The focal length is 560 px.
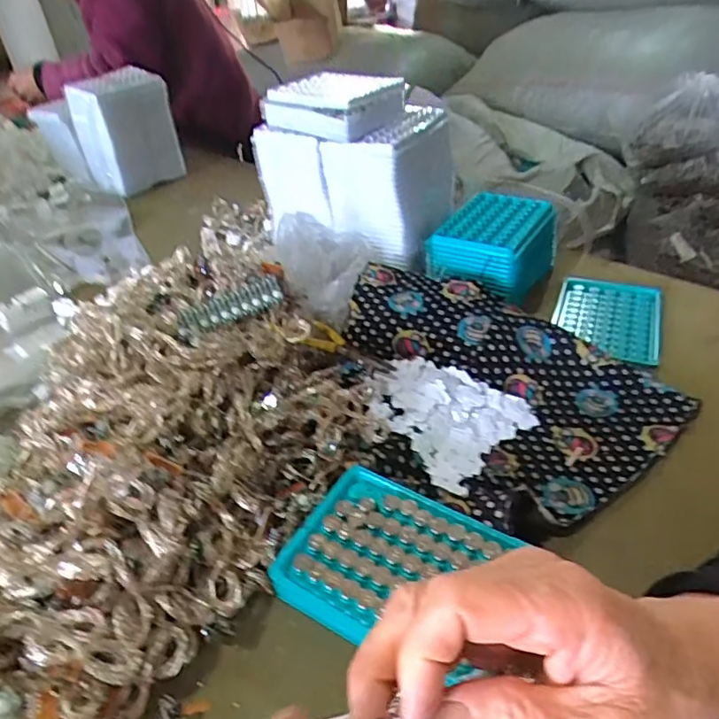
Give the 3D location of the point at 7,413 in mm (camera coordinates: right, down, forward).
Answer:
(-316, 48, 504)

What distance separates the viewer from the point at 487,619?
178 mm

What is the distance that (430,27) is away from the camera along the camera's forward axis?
177.4 centimetres

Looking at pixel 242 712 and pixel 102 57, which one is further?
pixel 102 57

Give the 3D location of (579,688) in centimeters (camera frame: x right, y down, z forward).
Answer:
(7.2, 10.7, 18.3)

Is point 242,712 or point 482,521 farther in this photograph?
point 482,521

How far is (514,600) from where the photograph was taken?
180 millimetres

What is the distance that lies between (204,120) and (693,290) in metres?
1.097

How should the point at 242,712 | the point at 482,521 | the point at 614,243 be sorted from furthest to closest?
1. the point at 614,243
2. the point at 482,521
3. the point at 242,712

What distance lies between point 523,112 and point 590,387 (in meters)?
1.680

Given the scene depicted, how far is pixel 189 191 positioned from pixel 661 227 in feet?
4.193

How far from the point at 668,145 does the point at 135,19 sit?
1285 millimetres

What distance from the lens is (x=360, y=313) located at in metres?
0.521

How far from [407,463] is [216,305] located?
0.691 ft

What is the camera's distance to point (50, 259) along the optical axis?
0.735m

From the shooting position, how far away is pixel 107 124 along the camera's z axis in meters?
0.852

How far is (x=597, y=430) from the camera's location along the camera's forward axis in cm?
43.4

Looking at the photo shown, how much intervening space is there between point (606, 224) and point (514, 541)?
61.73 inches

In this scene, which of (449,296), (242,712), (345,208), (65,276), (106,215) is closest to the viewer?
(242,712)

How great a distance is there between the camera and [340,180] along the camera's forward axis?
57.4 cm

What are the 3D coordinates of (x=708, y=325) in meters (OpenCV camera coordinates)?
(0.338, -0.033, 0.545)

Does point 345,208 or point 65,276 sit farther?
point 65,276

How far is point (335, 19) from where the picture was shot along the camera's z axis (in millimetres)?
1876
